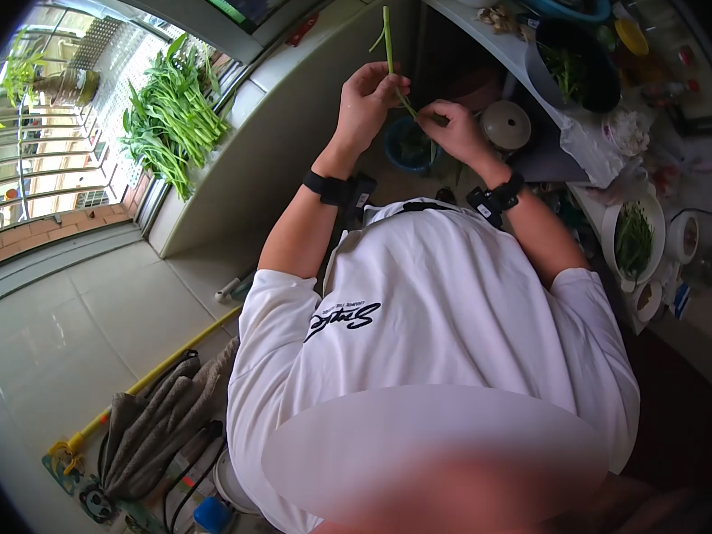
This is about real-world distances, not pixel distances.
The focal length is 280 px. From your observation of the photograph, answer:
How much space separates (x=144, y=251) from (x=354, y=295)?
636 millimetres

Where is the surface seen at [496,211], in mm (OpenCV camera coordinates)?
(215, -86, 383)

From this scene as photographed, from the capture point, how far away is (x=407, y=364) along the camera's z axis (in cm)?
20.9

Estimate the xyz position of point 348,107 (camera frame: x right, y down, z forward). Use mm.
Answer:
(-11, -202, 310)

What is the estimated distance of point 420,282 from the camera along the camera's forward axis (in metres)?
0.28

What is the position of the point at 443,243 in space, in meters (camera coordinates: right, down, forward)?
(0.104, -0.028, 0.319)

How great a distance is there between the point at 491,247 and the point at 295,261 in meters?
0.25

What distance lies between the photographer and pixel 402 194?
128.7 cm

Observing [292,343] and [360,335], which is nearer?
[360,335]

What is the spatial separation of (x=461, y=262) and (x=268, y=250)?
244 mm

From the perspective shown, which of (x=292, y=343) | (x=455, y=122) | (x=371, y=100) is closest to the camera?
(x=292, y=343)

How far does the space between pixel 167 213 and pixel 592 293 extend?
843 mm

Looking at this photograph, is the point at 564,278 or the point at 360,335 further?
the point at 564,278

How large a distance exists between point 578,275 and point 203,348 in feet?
2.30

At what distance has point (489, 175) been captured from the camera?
1.133 feet

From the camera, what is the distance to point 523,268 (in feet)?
0.88

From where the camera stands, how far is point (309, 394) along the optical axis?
0.678 ft

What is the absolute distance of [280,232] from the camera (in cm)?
35.5

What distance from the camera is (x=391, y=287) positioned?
27.1 centimetres

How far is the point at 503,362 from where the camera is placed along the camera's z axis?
194 millimetres

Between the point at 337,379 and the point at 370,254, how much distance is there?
0.17 m

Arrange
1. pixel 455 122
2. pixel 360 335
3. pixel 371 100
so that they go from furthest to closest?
1. pixel 455 122
2. pixel 371 100
3. pixel 360 335
